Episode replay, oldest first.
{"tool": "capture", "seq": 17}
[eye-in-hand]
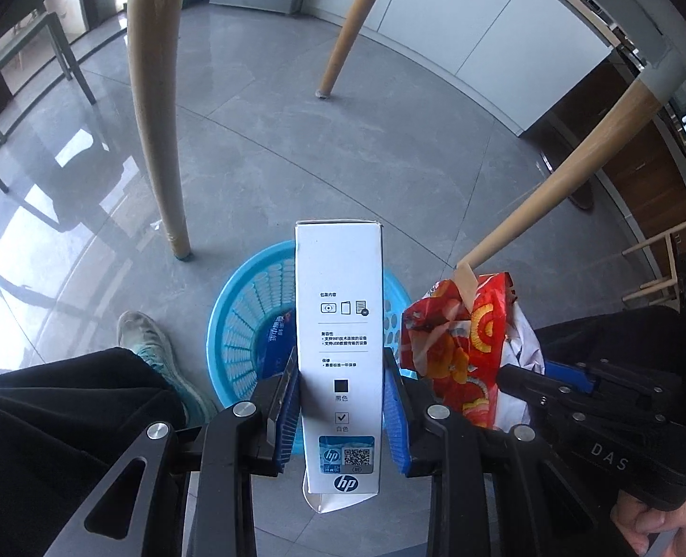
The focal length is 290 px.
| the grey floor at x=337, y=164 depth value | 71 centimeters |
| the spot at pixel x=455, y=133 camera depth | 89 centimeters |
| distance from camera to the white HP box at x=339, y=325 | 9 centimeters |
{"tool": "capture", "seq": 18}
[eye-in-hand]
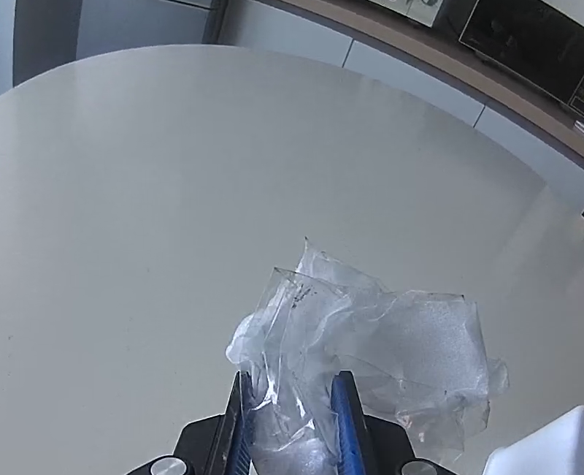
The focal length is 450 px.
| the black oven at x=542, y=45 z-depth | 102 centimeters |
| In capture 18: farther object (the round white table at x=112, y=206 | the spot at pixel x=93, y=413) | The round white table at x=112, y=206 |
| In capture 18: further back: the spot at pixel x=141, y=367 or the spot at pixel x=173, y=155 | The spot at pixel x=173, y=155 |
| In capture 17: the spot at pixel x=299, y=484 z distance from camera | 48 centimeters |
